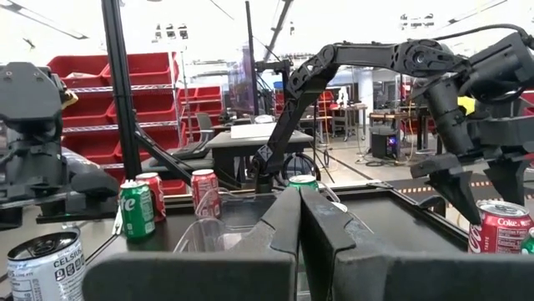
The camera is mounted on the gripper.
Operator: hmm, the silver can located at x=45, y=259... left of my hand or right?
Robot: left
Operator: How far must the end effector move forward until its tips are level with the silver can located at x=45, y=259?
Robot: 10.0 cm
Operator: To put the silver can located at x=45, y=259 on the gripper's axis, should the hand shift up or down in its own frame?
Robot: down
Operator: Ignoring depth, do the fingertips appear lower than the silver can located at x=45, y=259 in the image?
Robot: no
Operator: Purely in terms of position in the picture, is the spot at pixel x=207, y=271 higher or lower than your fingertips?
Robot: lower
